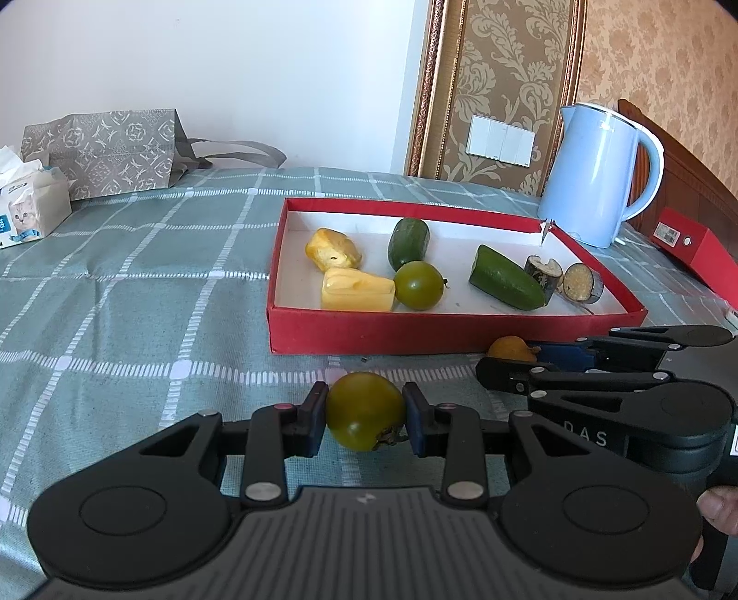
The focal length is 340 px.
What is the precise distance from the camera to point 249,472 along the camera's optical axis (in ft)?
0.216

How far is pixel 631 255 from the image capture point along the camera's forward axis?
19.42 inches

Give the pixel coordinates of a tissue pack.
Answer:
(28, 208)

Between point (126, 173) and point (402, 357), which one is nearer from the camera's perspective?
point (402, 357)

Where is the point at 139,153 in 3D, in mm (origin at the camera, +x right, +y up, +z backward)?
(-321, 218, -377)

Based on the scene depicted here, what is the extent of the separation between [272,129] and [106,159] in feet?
1.292

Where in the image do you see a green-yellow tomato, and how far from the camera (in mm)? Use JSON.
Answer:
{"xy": [365, 411], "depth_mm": 128}

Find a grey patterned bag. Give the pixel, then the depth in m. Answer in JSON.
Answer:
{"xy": [104, 153], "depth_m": 0.353}

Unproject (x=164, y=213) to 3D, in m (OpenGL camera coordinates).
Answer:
(-0.240, 0.113, -0.352)

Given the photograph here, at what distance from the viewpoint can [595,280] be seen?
26.3 cm

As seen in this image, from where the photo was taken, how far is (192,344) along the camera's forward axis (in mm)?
189

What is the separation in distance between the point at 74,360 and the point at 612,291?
451 mm

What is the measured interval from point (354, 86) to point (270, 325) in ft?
2.216

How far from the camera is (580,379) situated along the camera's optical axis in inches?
4.94

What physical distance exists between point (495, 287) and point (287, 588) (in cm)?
26.5

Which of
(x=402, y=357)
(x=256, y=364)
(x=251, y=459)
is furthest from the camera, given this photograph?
(x=402, y=357)

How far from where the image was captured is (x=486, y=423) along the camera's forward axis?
0.098m

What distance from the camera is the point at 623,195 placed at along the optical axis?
17.36 inches

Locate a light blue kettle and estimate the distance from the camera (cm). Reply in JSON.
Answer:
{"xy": [595, 176], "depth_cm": 43.6}

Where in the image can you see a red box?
[697,252]

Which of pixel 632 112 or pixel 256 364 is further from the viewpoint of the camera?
pixel 632 112

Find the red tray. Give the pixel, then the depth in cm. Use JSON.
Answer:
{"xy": [415, 330], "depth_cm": 19.4}

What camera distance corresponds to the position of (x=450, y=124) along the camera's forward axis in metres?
0.639
